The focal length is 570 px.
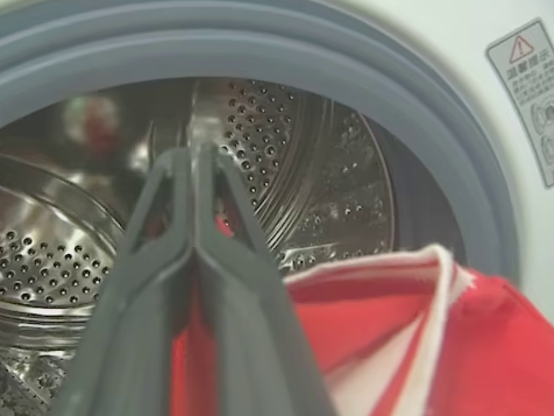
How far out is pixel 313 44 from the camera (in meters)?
0.20

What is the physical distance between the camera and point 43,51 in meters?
0.17

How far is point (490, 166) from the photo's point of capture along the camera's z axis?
25.0cm

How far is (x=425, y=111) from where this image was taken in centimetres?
22.5

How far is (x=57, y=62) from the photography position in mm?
169

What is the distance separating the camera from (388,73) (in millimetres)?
213

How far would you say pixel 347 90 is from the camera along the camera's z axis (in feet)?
0.68

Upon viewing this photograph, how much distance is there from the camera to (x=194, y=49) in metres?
0.18
